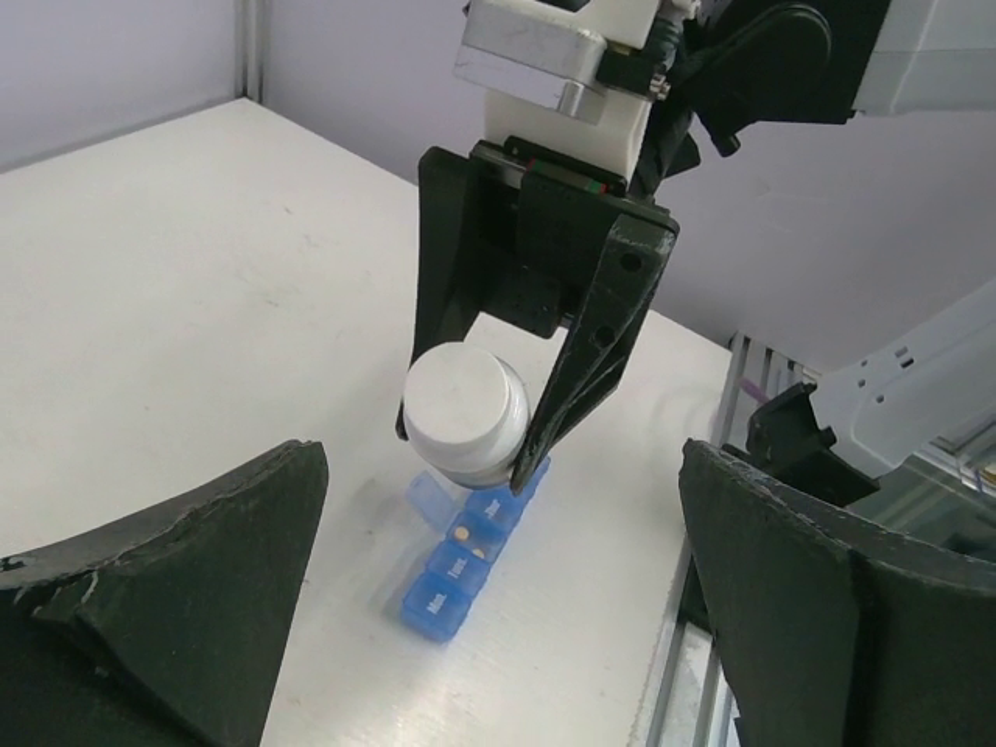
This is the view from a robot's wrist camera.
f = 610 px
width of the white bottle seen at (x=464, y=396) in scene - 2 inches
